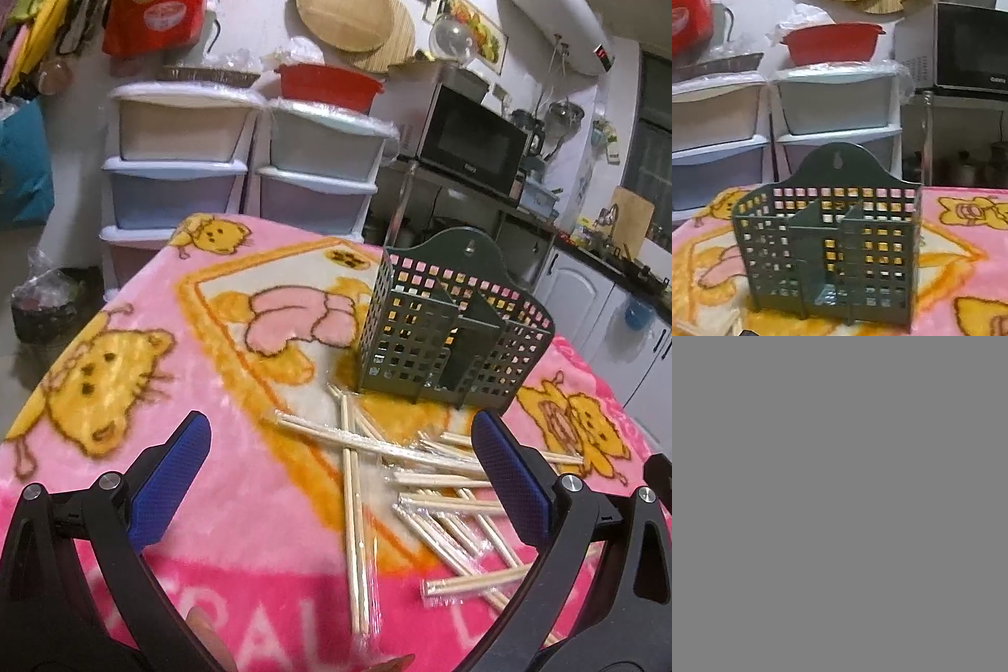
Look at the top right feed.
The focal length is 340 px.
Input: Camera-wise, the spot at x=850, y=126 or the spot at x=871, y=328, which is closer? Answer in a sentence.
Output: Between the spot at x=850, y=126 and the spot at x=871, y=328, the one more in the foreground is the spot at x=871, y=328.
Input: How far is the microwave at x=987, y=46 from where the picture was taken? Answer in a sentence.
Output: The microwave at x=987, y=46 has a depth from the camera of 867 mm.
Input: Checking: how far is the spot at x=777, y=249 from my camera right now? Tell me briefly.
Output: The camera depth at the spot at x=777, y=249 is 306 mm.
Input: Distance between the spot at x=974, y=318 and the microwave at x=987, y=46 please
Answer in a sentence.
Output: From the spot at x=974, y=318 to the microwave at x=987, y=46 it is 824 mm.
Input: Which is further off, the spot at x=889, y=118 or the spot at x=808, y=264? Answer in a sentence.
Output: Comparing the spot at x=889, y=118 with the spot at x=808, y=264, the object at greater depth is the spot at x=889, y=118.
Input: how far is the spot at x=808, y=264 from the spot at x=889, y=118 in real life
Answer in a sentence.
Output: As the crow flies, the spot at x=889, y=118 to the spot at x=808, y=264 is 686 mm.
